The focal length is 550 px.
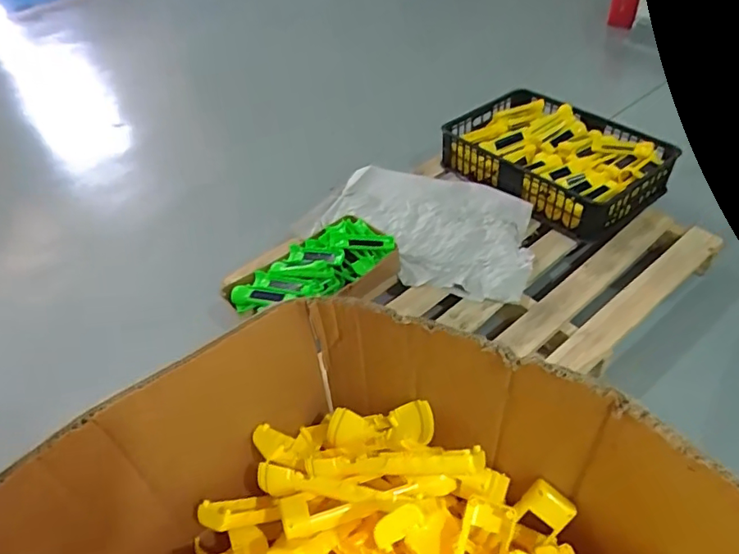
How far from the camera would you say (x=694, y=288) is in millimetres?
1373

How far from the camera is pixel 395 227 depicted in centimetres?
150.2

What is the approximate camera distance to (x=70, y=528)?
458 millimetres

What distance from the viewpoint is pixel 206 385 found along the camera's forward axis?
476 mm

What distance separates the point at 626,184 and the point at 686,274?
272 millimetres

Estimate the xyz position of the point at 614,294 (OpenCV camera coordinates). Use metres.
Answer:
(0.582, 0.042, 1.306)

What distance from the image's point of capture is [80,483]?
44.5 centimetres

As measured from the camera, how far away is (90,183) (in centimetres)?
225.8

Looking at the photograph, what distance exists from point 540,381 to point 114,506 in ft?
1.248

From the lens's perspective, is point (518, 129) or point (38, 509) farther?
point (518, 129)

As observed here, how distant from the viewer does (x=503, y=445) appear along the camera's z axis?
0.516 meters

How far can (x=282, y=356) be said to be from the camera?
515 mm

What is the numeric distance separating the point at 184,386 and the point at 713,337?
50.02 inches

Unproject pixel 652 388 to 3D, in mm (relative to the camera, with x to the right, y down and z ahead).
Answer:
(643, 254, 1251)

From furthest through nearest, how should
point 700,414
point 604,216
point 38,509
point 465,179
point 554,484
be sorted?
point 465,179, point 604,216, point 700,414, point 554,484, point 38,509

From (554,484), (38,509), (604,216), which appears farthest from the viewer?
(604,216)

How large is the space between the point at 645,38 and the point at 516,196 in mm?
1105

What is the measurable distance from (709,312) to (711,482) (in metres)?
1.144

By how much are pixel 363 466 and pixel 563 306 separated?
0.915m

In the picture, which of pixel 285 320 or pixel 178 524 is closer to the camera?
pixel 285 320

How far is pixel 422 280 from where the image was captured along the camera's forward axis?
1396 millimetres

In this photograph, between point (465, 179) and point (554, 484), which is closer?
point (554, 484)

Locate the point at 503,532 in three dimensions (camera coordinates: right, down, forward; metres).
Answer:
(0.118, 0.225, 0.484)
